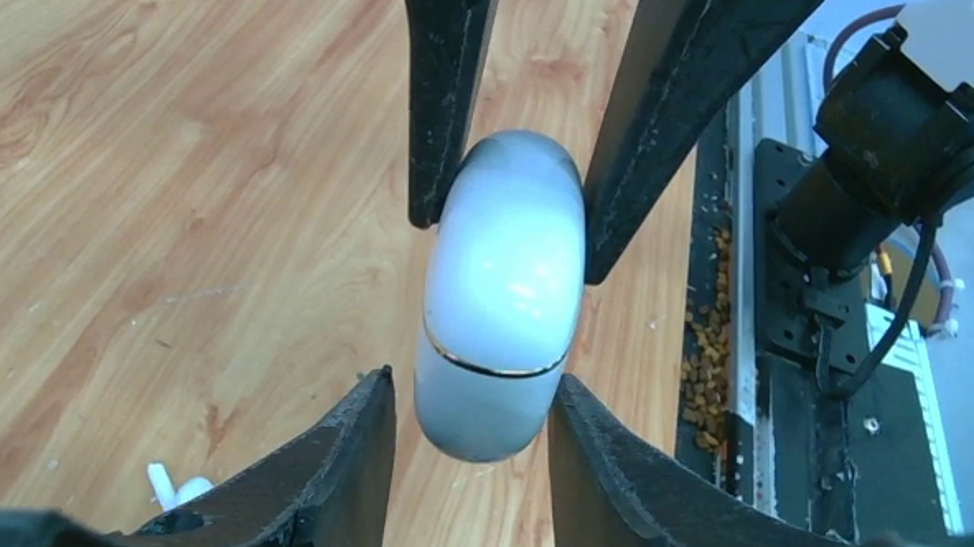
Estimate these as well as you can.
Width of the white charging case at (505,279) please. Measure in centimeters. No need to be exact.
2 centimeters.

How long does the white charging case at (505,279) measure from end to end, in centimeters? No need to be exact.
5 centimeters.

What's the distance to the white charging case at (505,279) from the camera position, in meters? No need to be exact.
0.09 meters.

